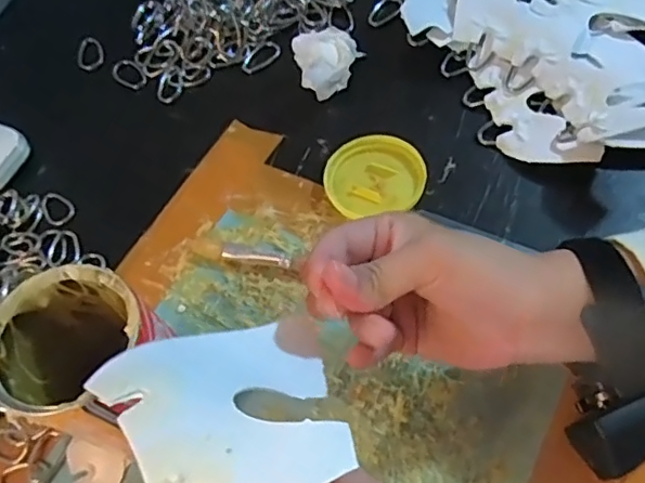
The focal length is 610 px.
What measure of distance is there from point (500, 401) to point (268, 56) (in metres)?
0.309

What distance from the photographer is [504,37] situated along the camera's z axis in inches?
16.74

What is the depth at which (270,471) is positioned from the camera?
170 millimetres

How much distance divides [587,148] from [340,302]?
22.3 centimetres

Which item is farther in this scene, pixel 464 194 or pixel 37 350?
pixel 464 194

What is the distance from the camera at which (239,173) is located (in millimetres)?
429

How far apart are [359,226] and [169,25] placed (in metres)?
0.301

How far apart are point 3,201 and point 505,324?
0.353 metres

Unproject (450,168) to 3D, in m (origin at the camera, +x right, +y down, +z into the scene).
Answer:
(0.086, -0.049, 0.408)

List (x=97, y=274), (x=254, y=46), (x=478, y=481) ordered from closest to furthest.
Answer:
(x=97, y=274), (x=478, y=481), (x=254, y=46)

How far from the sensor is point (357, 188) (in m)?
0.403

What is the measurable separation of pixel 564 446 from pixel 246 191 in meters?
0.253

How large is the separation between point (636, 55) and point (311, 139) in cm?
23.7

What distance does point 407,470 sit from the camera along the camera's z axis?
31.7cm

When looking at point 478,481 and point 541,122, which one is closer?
point 478,481

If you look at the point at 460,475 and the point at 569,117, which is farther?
the point at 569,117

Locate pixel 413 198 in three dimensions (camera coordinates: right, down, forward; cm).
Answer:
(6.0, -2.8, 39.6)

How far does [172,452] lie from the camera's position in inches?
6.71

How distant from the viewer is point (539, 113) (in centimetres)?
40.2

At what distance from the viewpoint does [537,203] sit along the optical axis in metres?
0.383

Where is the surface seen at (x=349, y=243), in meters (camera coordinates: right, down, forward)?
(0.013, 0.001, 0.279)

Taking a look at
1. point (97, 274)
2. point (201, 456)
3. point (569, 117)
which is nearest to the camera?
point (201, 456)

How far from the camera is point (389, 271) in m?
0.254
